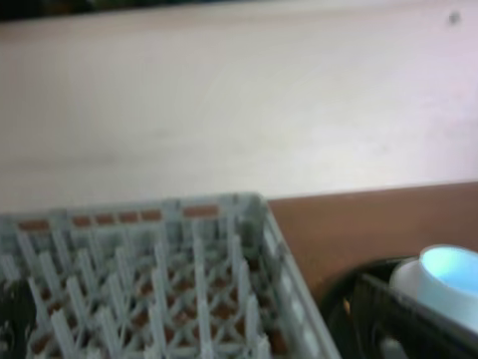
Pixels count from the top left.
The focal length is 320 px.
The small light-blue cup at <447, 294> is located 0.391 metres from the end effector's fingertips.
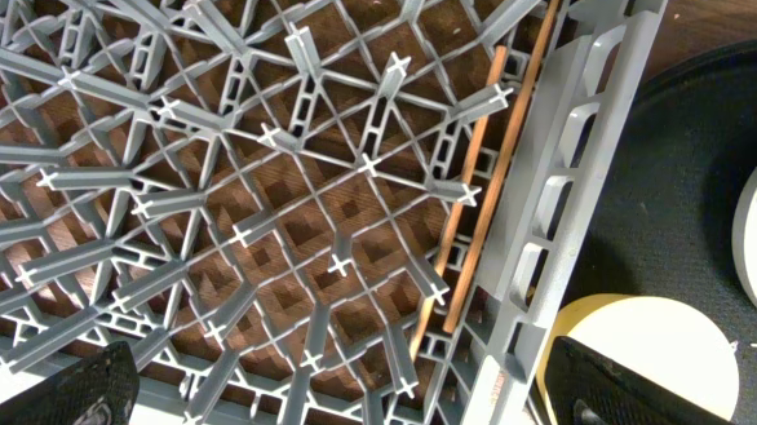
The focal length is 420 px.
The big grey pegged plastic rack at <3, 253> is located 0.335 metres from the end effector's fingertips.
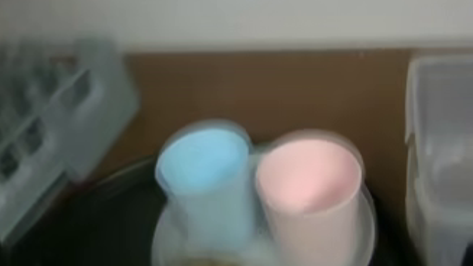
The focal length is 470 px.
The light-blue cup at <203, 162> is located 0.306 metres from the end effector's fingertips.
